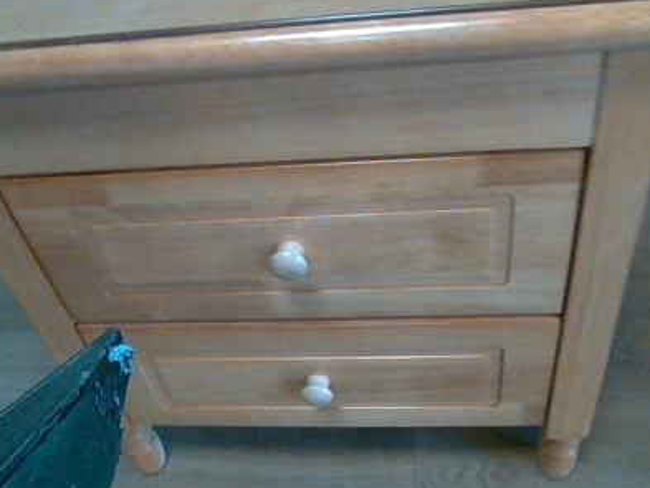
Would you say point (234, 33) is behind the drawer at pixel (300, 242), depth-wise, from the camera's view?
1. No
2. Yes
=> 1.
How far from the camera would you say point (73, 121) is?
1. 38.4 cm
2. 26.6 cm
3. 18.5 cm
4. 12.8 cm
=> 1.
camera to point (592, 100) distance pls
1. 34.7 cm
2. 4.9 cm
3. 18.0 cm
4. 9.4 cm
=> 1.
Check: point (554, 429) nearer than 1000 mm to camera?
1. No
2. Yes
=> 2.
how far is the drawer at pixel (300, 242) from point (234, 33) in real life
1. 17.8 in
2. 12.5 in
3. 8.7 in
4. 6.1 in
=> 4.
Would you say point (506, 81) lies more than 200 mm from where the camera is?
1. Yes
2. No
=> 1.
